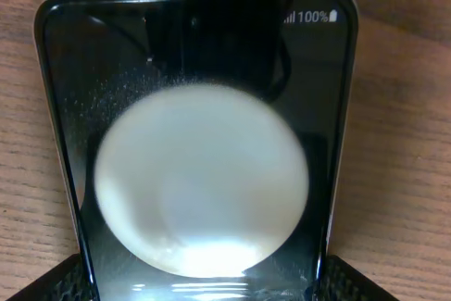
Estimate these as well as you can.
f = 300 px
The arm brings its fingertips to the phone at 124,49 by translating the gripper 1.9 centimeters to the left, 6.6 centimeters up and 0.6 centimeters forward.
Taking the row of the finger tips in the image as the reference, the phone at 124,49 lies above it.
